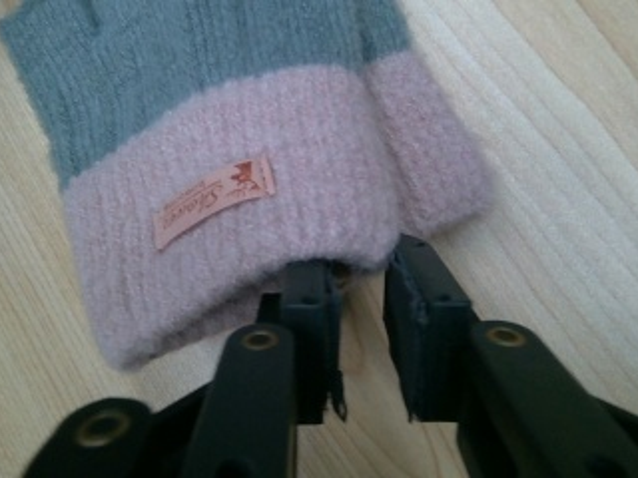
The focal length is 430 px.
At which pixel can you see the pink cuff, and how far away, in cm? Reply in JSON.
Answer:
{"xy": [226, 200], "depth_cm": 8.6}

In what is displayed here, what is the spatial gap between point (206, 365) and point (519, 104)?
12.1 centimetres

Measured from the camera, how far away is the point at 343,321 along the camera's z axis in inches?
5.08

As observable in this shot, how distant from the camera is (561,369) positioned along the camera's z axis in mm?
61

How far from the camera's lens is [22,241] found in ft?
0.460

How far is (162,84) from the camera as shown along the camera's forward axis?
0.383 ft

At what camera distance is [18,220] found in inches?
5.54

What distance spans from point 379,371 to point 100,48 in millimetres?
119

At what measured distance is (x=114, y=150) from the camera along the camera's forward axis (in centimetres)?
10.3

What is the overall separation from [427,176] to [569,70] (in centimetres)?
6.6

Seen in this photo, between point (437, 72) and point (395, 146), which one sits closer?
point (395, 146)

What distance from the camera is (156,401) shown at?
5.18 inches

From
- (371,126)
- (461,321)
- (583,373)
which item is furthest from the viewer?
(583,373)

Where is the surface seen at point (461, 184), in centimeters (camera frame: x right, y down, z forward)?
(3.8, -1.5, 11.6)

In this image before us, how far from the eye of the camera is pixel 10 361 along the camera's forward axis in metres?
0.137

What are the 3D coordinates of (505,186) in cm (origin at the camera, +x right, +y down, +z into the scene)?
(5.5, -1.6, 12.8)

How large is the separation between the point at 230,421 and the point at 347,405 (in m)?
0.081

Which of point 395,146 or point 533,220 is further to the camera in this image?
point 533,220
